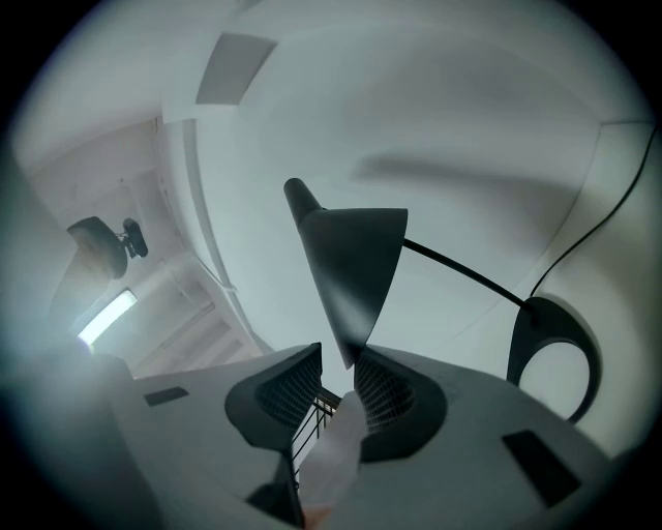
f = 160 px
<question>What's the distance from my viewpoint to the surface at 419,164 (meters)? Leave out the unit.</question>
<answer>0.217</answer>
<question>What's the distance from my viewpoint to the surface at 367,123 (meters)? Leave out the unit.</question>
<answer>0.217</answer>
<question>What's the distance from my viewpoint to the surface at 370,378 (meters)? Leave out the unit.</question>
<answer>0.082</answer>
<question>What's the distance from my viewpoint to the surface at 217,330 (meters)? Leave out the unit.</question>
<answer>2.742</answer>
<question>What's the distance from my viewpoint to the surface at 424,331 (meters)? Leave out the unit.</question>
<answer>0.387</answer>
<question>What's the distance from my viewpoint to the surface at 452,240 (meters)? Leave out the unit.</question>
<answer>0.253</answer>
